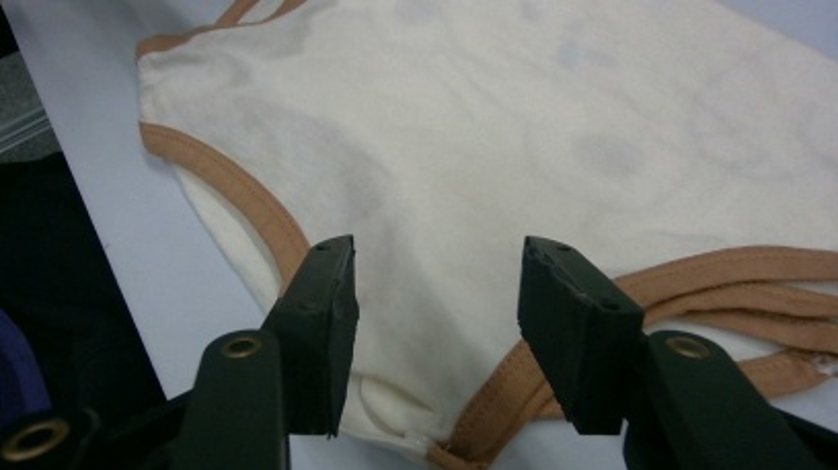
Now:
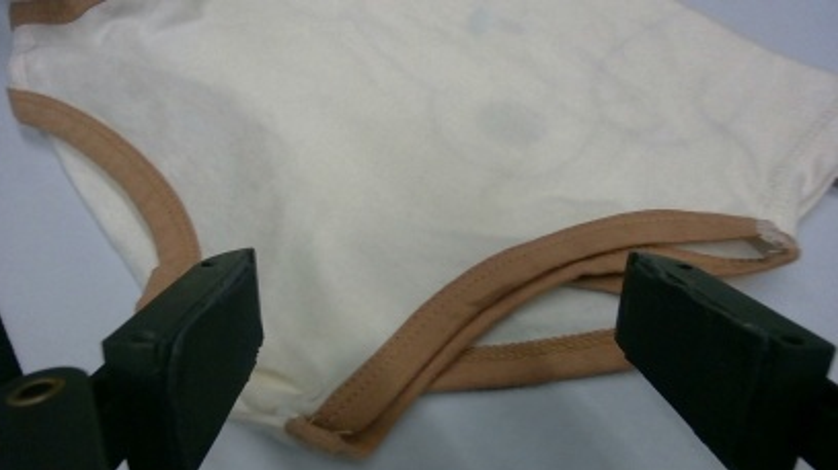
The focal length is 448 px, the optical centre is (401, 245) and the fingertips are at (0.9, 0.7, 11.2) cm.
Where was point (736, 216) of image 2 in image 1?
out of view
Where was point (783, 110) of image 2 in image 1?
out of view
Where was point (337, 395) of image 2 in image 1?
[462, 418]
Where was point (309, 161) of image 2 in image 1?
[414, 189]
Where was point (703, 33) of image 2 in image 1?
[806, 63]
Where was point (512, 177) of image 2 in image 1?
[611, 210]
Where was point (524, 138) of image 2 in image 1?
[622, 171]
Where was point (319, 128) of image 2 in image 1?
[421, 158]
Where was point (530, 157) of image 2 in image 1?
[629, 189]
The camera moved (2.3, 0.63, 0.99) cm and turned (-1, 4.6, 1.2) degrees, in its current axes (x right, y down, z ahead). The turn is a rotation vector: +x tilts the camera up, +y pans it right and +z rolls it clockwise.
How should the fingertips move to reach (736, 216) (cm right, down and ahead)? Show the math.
In image 1: out of view, so can't triangulate
Estimated depth ≈ 13.3 cm
Right of the camera = (x − centre x) × depth / focal length = (736 − 401) × 13.3 / 448 = 9.9 cm
Down from the camera = (y − centre y) × depth / focal length = (216 − 245) × 13.3 / 448 = -0.9 cm
Offset = (right, down, depth) − fingertips = (9.9, -0.9, 13.3) − (0.9, 0.7, 11.2) = (9.0, -1.6, 2.1) cm
Is that point where the fingertips would close? no
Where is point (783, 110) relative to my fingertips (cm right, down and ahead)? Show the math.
In image 1: out of view, so can't triangulate
Estimated depth ≈ 15.7 cm
Right of the camera = (x − centre x) × depth / focal length = (783 − 401) × 15.7 / 448 = 13.4 cm
Down from the camera = (y − centre y) × depth / focal length = (110 − 245) × 15.7 / 448 = -4.7 cm
Offset = (right, down, depth) − fingertips = (13.4, -4.7, 15.7) − (0.9, 0.7, 11.2) = (12.5, -5.4, 4.5) cm
Is that point where the fingertips would close? no
